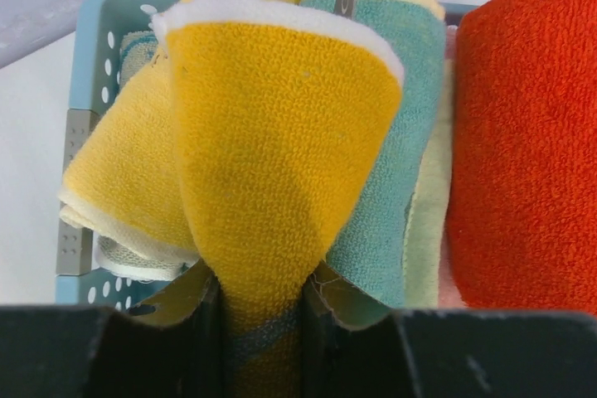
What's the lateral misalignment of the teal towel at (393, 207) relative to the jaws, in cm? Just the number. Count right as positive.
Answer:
4.8
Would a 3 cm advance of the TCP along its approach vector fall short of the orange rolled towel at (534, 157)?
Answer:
nope
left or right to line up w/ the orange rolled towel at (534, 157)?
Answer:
right
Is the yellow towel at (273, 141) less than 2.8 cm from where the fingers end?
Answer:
nope
